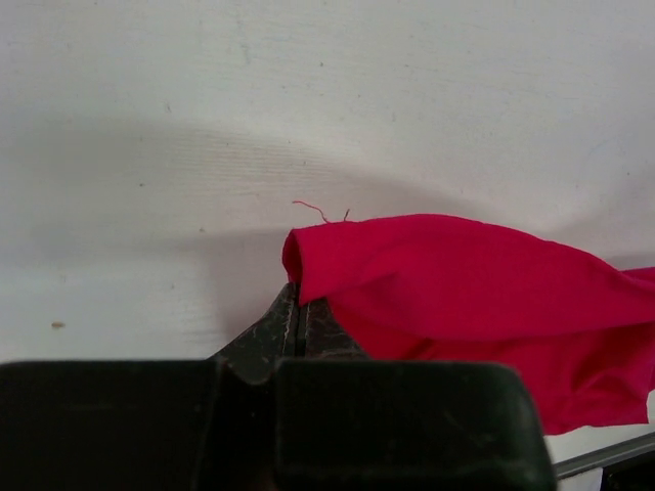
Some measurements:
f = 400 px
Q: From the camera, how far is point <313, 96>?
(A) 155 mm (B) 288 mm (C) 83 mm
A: B
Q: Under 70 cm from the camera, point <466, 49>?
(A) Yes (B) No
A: A
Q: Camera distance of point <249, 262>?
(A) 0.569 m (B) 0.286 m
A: B
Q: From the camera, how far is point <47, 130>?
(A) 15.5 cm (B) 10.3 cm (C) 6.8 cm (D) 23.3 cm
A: D
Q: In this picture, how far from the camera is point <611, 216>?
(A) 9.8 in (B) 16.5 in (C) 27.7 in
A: B
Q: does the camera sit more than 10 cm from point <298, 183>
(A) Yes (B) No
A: A
